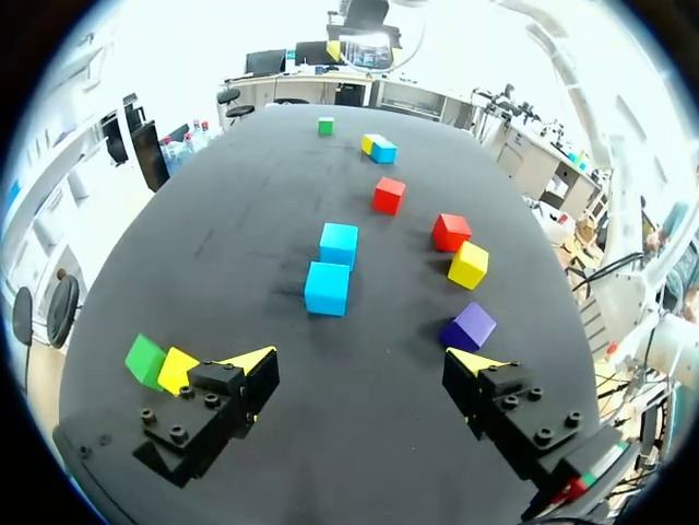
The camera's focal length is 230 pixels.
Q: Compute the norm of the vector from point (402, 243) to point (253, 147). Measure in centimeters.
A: 34.5 cm.
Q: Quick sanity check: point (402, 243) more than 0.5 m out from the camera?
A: No.
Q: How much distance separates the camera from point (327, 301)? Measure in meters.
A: 0.166 m.
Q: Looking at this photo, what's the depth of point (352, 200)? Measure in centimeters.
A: 28.0 cm.
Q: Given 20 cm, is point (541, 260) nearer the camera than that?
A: No.
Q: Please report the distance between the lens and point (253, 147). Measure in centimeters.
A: 36.4 cm.
